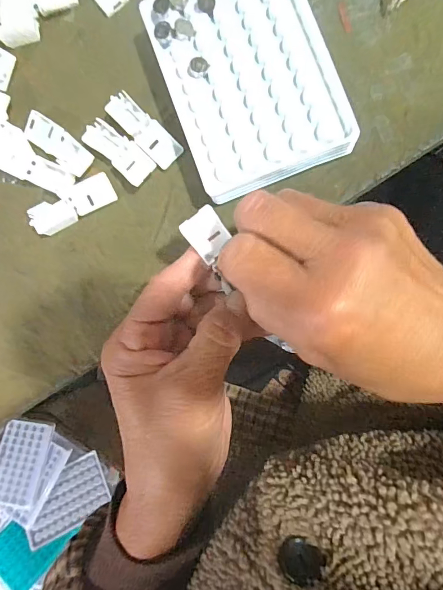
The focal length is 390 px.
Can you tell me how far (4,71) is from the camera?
28.0 centimetres

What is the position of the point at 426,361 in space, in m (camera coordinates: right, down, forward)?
(0.082, 0.027, 0.151)

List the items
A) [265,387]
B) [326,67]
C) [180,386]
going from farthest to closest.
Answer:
[265,387] > [326,67] > [180,386]

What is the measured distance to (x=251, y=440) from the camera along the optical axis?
0.38m

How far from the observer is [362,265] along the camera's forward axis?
13.6 centimetres

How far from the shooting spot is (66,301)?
0.27 meters

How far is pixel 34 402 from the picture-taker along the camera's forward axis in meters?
0.28

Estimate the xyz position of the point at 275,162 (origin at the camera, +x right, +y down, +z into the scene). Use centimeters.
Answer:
(3.3, -8.0, 23.0)

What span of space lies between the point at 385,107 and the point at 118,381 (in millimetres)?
232

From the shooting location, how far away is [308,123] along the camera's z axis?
22.7 centimetres

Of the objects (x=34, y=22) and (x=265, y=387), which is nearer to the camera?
(x=34, y=22)

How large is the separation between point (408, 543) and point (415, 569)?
11 mm

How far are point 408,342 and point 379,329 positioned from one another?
0.055 ft

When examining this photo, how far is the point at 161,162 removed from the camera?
0.854 ft

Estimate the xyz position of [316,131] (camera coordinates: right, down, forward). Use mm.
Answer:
(57, -97, 226)

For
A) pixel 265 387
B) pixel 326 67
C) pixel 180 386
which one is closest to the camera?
pixel 180 386

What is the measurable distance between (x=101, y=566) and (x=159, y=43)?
1.016ft

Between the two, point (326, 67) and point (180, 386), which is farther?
point (326, 67)

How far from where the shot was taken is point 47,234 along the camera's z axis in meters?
0.27

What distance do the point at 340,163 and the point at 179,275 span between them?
0.428ft

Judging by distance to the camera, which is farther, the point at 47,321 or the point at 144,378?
the point at 47,321

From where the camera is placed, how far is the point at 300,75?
22.9cm

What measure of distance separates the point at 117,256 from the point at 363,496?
20.1 cm
